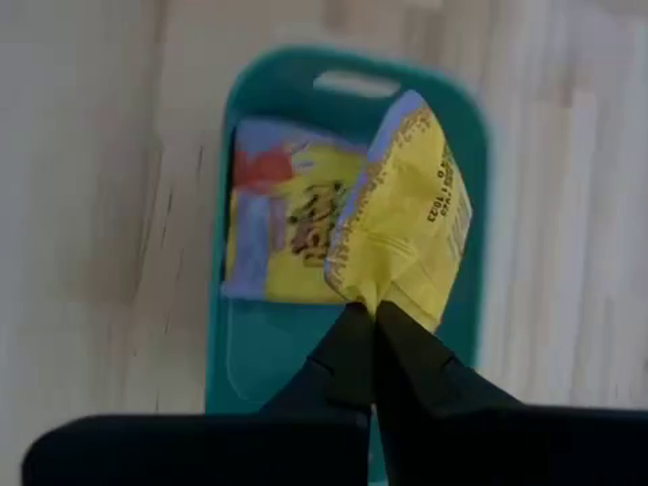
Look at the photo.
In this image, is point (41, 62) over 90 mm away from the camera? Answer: yes
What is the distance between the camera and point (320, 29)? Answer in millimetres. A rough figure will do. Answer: The depth of point (320, 29) is 211 mm.
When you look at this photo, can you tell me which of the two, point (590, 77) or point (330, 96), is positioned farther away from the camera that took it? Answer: Of point (590, 77) and point (330, 96), the one with the larger depth is point (590, 77).
